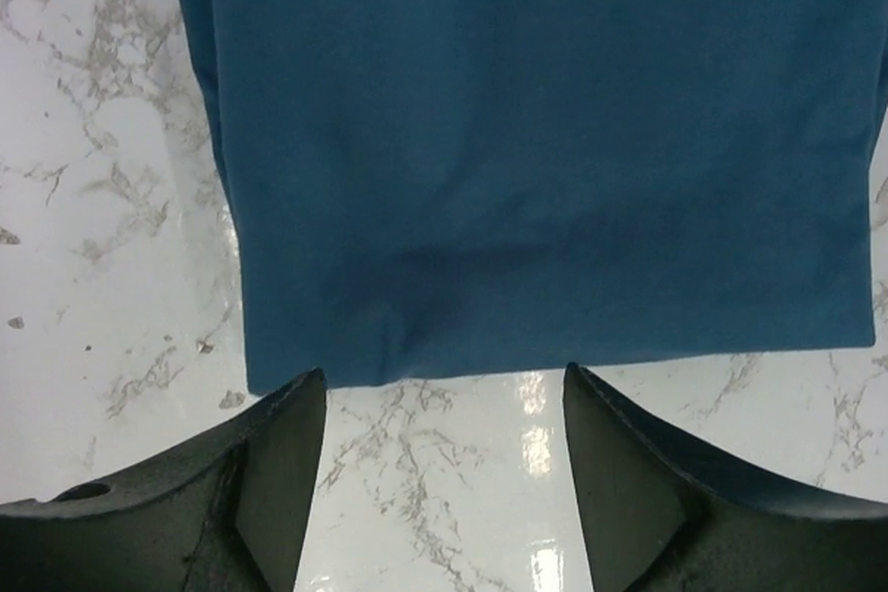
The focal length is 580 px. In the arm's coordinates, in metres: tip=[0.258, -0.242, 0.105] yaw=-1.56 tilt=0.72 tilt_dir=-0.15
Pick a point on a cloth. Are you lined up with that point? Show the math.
Cloth: pixel (510, 163)
Going straight down, the gripper lands at: (420, 334)
Offset right in the image ≈ 0.033 m
Offset up in the image ≈ 0.061 m
Image right, in the arm's axes = (cos(yaw), sin(yaw)) = (cos(-1.56), sin(-1.56)) = (0.011, -1.000)
Image up, in the arm's axes = (-sin(yaw), cos(yaw)) = (1.000, 0.011)
Move = offset right × image right + offset up × image up = 0.033 × (0.011, -1.000) + 0.061 × (1.000, 0.011) = (0.061, -0.032) m
Target = tip + move = (0.258, -0.242) + (0.061, -0.032) = (0.319, -0.274) m
Distance to move = √(0.061² + (-0.032)²) = 0.069 m
Lined up (within 0.02 m)? 0.069 ≥ 0.02, so no
